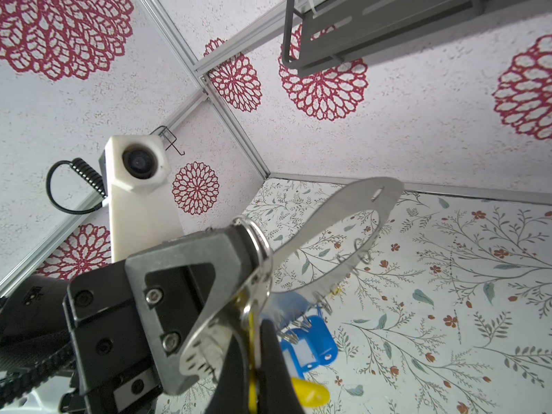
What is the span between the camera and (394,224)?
0.524m

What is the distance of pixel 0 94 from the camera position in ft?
1.420

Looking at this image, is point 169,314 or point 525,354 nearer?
point 169,314

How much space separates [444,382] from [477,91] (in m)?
0.409

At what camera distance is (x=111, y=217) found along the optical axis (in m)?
0.133

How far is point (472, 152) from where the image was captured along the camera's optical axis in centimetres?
47.0

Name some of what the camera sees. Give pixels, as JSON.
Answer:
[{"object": "yellow key", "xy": [309, 392]}, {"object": "thin silver split ring", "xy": [256, 240]}, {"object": "keyring", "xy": [356, 208]}]

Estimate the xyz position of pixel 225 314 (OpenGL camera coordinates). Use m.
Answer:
(-0.019, -0.036, -0.083)

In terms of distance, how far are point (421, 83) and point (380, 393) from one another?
477mm

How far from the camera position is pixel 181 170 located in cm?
72.5

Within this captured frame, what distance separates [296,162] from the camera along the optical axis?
79.8cm

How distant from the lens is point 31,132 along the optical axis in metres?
0.474

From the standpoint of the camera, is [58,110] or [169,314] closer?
[169,314]

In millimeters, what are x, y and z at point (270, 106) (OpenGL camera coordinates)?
(-18, 272, -664)

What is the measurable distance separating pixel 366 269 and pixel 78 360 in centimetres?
48.1

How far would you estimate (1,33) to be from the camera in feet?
1.383

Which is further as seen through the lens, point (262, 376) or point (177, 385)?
point (177, 385)

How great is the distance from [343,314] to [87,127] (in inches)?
28.38
